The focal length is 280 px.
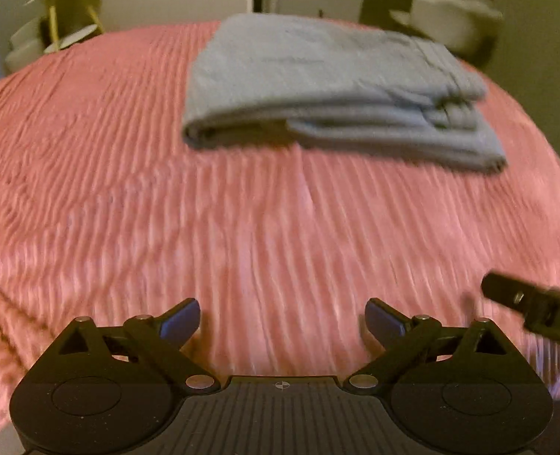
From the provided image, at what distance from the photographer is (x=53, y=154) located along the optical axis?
0.770 feet

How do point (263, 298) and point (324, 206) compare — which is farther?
point (324, 206)

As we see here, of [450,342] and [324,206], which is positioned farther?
[324,206]

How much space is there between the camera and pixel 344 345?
0.165 metres

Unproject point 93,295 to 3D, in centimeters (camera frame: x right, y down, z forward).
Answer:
(-13.5, 4.9, 16.3)

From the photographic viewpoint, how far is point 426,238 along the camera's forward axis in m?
0.215

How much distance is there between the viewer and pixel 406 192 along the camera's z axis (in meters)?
0.239

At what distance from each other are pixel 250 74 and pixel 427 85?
0.583 ft

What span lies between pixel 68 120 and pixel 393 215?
401 mm

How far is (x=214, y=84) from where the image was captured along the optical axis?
0.751 ft

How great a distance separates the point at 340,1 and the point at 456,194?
1.317 m

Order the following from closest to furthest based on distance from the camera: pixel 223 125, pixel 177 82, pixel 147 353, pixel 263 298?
pixel 147 353 < pixel 263 298 < pixel 223 125 < pixel 177 82

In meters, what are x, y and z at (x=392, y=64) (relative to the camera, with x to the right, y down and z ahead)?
(0.136, -0.196, 0.271)

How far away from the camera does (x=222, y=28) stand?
1.018ft

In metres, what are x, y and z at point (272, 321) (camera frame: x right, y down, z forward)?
(-0.005, 0.060, 0.170)

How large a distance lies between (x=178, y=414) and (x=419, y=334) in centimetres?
7.9

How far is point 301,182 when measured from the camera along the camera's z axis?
23.0cm

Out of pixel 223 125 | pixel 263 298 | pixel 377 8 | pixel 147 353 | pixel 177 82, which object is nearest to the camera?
pixel 147 353

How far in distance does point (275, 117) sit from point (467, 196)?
218 mm

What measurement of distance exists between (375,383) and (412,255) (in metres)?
0.169

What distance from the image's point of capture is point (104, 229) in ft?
0.632

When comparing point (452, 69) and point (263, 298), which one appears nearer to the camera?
point (263, 298)

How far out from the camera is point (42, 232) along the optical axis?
18.4 centimetres
